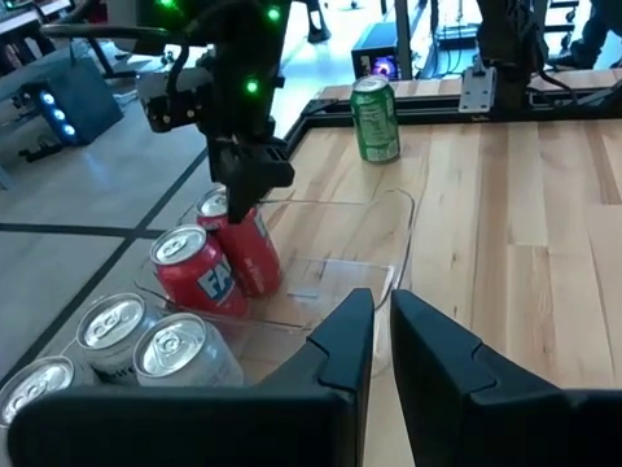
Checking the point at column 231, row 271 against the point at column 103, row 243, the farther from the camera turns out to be the point at column 103, row 243.
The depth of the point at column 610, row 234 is 45.1 centimetres.
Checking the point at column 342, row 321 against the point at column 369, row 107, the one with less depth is the point at column 342, row 321.
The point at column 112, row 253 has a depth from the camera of 235.2 centimetres.
